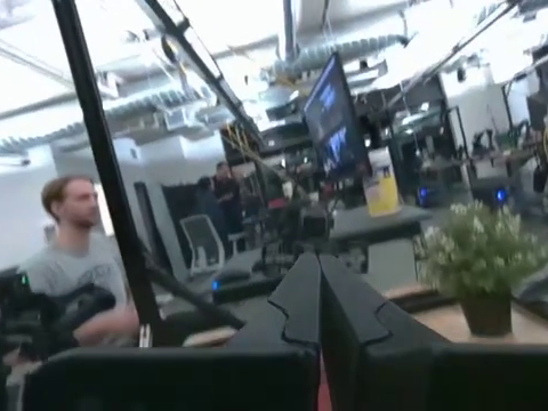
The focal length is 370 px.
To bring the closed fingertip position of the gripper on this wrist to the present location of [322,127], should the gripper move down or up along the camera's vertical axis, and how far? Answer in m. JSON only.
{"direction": "up", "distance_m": 0.307}

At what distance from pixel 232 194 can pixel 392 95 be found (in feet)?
7.639

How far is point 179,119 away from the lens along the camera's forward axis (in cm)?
499.9

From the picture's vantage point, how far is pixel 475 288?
546mm

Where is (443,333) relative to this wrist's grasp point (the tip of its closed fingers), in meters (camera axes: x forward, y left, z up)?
(0.540, -0.290, -0.210)

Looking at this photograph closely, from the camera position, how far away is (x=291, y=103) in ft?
15.692

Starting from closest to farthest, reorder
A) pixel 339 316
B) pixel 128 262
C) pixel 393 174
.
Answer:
pixel 339 316, pixel 128 262, pixel 393 174

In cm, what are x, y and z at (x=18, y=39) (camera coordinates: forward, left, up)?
(332.5, 227.9, 148.5)

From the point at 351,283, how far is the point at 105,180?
2.589ft

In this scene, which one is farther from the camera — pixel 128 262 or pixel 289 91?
pixel 289 91

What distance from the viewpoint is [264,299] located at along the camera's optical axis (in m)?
1.186

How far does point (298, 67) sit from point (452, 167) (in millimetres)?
2199

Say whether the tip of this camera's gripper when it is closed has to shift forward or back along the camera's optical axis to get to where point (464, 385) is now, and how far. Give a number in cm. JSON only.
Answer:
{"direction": "back", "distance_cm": 7.3}

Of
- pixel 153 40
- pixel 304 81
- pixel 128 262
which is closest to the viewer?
pixel 128 262

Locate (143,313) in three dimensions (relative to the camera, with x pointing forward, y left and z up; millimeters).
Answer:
(791, 279, -230)

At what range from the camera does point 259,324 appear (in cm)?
6.5

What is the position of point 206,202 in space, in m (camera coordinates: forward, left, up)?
(4.902, 0.894, 0.037)

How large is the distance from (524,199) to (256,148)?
3.245 metres

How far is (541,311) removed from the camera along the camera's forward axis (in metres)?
0.614

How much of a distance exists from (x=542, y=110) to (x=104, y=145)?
16.017 ft

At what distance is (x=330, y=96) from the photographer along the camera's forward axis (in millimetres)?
1206

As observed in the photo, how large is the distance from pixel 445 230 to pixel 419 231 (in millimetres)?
534

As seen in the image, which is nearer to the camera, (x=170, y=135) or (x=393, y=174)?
(x=393, y=174)

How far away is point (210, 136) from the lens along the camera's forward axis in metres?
4.943

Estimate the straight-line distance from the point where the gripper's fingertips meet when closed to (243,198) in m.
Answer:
4.760

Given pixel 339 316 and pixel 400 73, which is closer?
pixel 339 316

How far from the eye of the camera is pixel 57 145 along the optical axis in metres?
4.512
